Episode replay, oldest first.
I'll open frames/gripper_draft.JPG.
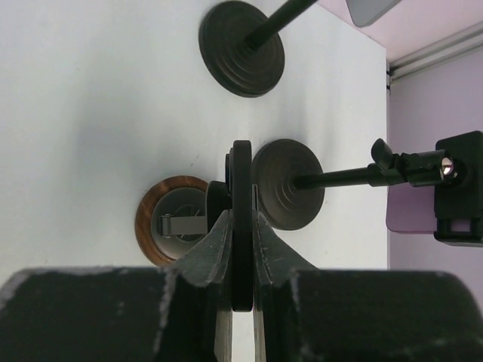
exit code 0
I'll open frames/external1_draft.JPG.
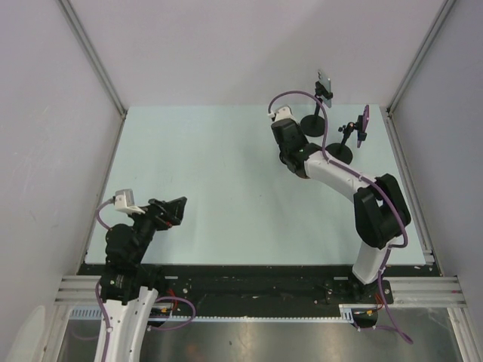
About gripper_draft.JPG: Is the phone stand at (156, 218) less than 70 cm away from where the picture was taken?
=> yes
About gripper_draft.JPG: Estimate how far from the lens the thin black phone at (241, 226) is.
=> It's about 11.7 cm away.
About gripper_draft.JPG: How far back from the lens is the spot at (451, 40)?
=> About 48.4 cm from the camera.
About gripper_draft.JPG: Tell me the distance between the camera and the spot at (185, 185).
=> I'd say 29.1 cm.
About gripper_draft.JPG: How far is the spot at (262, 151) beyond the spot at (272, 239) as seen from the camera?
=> by 24.3 cm
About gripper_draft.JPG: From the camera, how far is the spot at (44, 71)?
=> Its depth is about 24.0 cm.
